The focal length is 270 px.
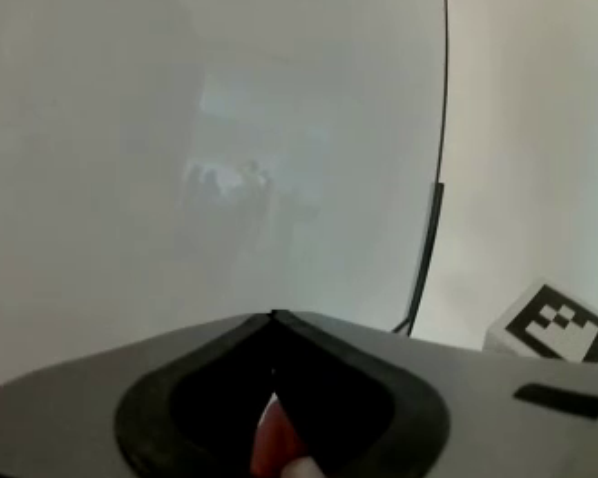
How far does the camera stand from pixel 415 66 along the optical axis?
1.274 ft

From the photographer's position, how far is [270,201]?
18.8cm

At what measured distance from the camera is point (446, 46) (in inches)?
21.34

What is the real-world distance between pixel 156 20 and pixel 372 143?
0.859 feet

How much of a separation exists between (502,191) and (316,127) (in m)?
1.06

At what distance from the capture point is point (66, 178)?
0.277 feet

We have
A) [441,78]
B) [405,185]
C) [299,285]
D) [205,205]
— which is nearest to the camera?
[205,205]

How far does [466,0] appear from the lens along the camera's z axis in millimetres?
845

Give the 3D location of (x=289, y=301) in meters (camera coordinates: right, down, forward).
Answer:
(-0.008, 0.053, 0.235)

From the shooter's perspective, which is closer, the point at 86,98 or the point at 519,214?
the point at 86,98

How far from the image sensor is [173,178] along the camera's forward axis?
0.407 ft

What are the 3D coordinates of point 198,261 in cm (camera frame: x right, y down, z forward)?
(-5.6, 1.4, 15.0)

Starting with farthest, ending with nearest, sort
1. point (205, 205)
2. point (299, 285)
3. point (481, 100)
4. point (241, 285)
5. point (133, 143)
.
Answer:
1. point (481, 100)
2. point (299, 285)
3. point (241, 285)
4. point (205, 205)
5. point (133, 143)

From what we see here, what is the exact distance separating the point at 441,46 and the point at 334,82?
1.690 ft

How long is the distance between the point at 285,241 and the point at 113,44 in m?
0.17

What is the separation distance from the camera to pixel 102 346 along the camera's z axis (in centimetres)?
11.3

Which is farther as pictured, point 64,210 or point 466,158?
point 466,158

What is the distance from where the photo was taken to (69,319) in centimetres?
9.8

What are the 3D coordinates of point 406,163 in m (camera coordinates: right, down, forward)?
(0.175, -0.115, 0.417)

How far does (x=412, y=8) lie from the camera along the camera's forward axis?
0.35 meters

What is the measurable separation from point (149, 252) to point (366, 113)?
260 mm

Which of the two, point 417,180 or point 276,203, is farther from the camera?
point 417,180

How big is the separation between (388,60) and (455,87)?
0.87 meters
